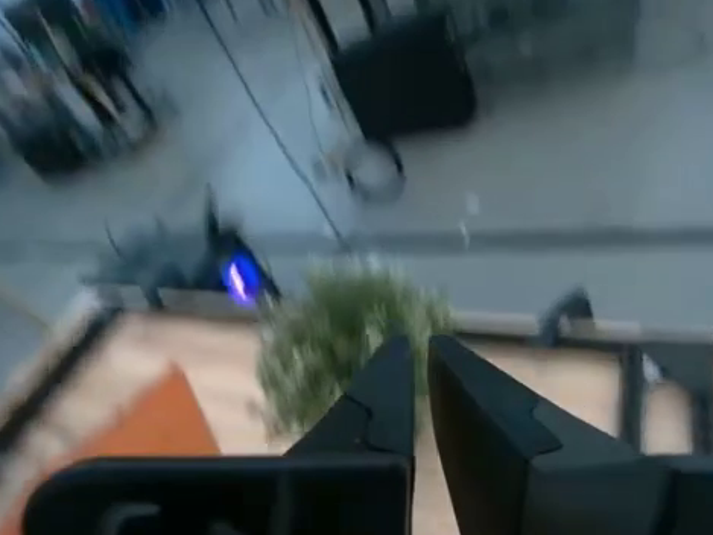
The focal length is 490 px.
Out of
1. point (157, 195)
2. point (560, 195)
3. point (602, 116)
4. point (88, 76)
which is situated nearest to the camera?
point (560, 195)

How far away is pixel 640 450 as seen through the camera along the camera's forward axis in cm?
41.1

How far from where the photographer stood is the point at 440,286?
183.2 centimetres

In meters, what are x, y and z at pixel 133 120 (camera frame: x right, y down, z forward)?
(-1.870, -1.228, 4.167)

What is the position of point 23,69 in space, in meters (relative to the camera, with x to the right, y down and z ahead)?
(-2.632, -1.570, 3.930)

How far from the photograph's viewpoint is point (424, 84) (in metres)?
2.21

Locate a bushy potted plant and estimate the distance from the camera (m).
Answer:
(336, 336), 0.400 m

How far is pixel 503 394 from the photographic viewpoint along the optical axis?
0.250ft

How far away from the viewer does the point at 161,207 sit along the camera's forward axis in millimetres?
3192

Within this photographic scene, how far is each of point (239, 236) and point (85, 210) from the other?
2819 mm

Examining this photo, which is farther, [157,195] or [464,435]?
[157,195]

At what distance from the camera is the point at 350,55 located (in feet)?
6.84

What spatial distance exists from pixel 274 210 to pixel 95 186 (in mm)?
2158

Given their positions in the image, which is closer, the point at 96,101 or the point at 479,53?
the point at 479,53

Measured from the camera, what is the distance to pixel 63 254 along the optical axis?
3332 mm

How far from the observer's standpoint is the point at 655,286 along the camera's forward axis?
148.2 cm

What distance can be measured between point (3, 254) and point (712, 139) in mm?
4444

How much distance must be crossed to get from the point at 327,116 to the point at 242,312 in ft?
8.44
